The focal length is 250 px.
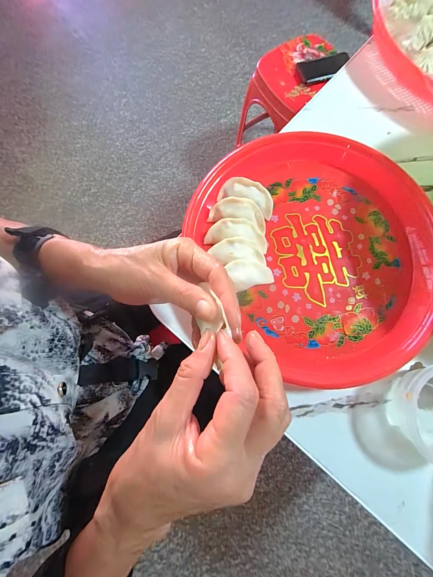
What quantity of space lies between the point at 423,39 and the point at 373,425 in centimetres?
55.4

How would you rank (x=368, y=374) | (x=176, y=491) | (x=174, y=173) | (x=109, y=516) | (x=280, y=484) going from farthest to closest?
(x=174, y=173)
(x=280, y=484)
(x=368, y=374)
(x=109, y=516)
(x=176, y=491)

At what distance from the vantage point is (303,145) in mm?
325

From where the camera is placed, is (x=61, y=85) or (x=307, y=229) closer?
(x=307, y=229)

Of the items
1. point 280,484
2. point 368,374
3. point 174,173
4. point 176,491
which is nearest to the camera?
point 176,491

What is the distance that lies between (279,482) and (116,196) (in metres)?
1.248

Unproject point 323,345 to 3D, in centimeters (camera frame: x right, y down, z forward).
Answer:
(13.1, 6.8, 29.8)

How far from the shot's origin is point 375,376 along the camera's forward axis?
0.264m

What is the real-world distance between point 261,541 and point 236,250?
0.977m

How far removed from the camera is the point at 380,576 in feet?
2.558

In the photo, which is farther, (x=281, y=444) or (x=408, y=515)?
(x=281, y=444)

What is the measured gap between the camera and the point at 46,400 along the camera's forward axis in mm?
200

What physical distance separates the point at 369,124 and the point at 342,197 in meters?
0.138

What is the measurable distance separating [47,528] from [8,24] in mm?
2030

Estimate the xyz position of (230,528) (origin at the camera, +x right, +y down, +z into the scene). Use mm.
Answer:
(48, 752, 821)

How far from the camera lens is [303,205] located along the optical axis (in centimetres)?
32.7

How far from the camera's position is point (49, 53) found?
1195mm

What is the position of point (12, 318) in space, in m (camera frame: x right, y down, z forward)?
(-0.150, 0.021, 0.191)

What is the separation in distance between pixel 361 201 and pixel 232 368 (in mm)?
308

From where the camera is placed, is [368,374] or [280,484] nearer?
[368,374]

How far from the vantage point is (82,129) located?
3.617 ft

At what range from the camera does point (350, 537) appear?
2.647ft

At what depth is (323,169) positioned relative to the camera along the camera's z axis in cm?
34.1
